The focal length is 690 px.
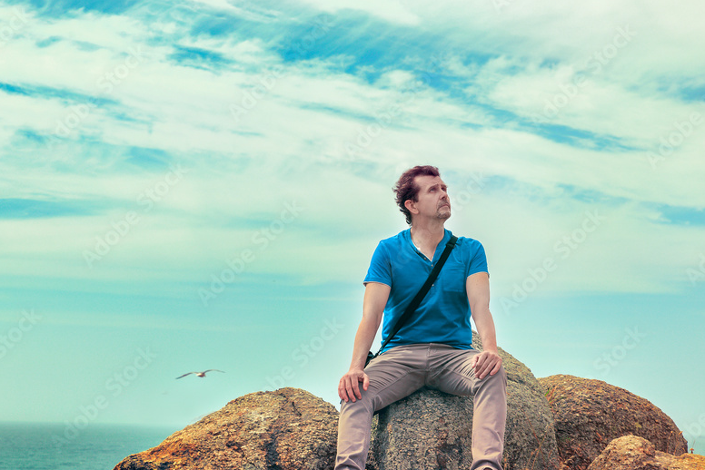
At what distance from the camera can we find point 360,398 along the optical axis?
735cm

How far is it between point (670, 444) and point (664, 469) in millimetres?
1983

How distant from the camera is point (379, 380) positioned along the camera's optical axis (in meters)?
7.51

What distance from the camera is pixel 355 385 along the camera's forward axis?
7.31m

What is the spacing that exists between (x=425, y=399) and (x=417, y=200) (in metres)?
2.27

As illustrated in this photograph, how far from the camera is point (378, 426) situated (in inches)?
305

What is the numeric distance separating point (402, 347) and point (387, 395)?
0.57 metres

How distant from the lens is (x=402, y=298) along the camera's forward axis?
7.84 m

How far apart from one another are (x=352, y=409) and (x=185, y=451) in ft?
6.90

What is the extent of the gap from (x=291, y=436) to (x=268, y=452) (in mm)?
309

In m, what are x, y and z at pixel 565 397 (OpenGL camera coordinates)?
(2.96, -2.27, -9.64)

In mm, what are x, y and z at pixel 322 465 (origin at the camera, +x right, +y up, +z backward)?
(-339, -2576, -7631)

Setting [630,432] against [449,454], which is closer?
[449,454]

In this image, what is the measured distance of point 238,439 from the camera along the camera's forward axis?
7.95 meters

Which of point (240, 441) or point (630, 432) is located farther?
point (630, 432)

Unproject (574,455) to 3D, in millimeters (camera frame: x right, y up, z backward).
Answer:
(2932, -2926, -9147)

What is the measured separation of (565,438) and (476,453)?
2806 mm

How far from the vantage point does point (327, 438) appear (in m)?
7.86

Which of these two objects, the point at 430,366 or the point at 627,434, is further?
the point at 627,434

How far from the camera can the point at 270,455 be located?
7.71 m

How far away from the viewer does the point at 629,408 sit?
9.62 metres
